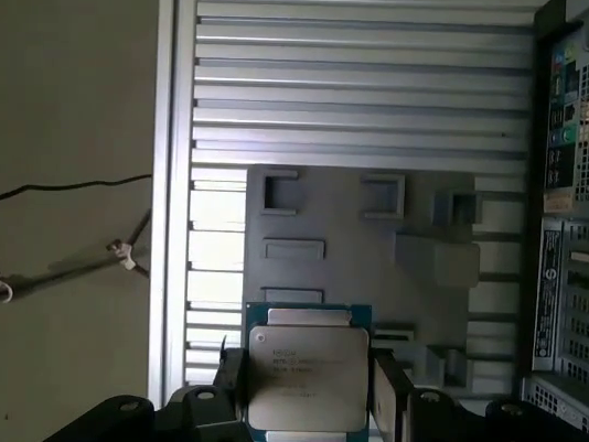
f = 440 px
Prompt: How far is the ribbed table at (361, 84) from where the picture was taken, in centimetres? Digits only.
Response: 43

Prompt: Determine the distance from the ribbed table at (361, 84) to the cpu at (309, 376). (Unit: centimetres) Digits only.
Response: 33

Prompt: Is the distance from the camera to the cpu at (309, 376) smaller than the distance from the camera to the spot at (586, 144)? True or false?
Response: True.

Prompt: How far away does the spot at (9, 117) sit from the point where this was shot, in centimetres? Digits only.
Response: 124

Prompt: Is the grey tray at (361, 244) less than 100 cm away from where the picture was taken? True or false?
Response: True.

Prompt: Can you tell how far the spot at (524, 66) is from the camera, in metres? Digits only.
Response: 0.43

